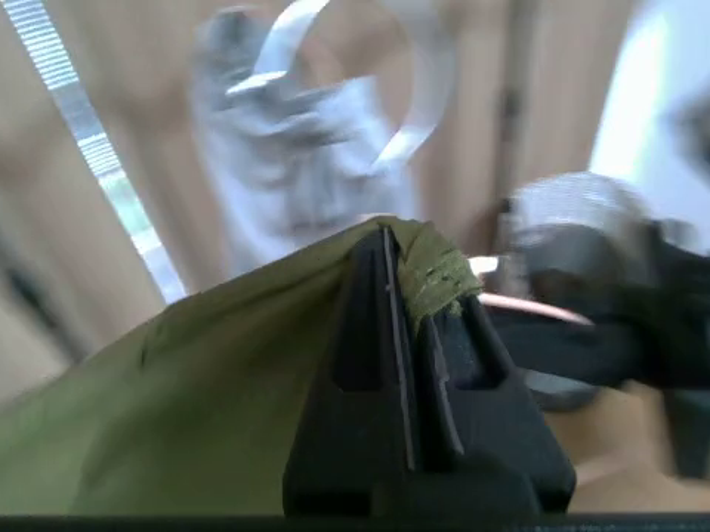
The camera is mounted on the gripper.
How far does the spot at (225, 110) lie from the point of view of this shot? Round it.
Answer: The camera sees the spot at (225, 110) at a depth of 45 cm.
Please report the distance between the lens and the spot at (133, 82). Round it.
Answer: The spot at (133, 82) appears at a camera distance of 64 cm.
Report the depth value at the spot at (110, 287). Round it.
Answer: Looking through the camera, the spot at (110, 287) is about 79 cm away.
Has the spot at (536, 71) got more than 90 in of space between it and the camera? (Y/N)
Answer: N
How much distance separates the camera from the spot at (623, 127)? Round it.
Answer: Relative to the camera, the spot at (623, 127) sits at a depth of 128 cm.
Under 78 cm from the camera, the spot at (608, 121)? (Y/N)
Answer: N
